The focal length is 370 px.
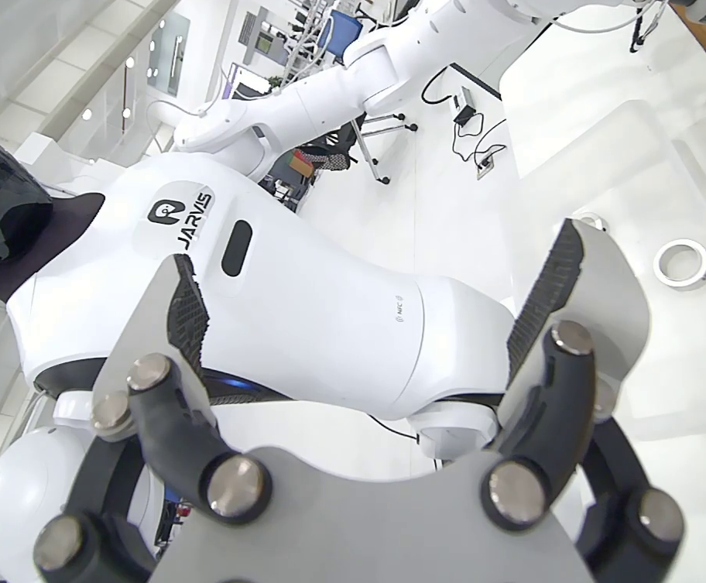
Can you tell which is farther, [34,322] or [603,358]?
[34,322]

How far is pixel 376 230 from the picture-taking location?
2.906 meters

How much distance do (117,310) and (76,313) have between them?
0.042 metres

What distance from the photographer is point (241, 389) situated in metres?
0.433

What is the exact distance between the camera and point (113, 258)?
0.373 m

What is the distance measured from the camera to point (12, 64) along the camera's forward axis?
397.3 centimetres

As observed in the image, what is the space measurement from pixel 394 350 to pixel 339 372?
7.3 centimetres

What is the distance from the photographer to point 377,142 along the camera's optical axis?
3507 mm

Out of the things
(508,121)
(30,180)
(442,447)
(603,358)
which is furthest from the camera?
(508,121)

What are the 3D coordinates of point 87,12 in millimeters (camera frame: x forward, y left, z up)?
(4546, 3622, 3698)

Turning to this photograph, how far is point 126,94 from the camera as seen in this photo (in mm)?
5181

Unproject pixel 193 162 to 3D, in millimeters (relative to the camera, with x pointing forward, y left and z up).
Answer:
(426, 190, 148)

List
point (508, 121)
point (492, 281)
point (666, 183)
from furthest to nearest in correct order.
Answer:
point (492, 281)
point (508, 121)
point (666, 183)

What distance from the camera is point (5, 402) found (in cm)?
475.3

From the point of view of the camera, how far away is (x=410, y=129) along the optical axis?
2827 millimetres

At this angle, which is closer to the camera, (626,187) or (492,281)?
(626,187)

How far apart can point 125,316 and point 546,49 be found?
773 millimetres

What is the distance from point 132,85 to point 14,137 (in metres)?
1.722

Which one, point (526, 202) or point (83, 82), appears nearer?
point (526, 202)

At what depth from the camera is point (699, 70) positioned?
0.350m

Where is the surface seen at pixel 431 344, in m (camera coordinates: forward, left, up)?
(0.500, -0.098, -0.071)

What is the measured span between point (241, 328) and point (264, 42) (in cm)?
559.7

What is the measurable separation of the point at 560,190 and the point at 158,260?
1.631ft
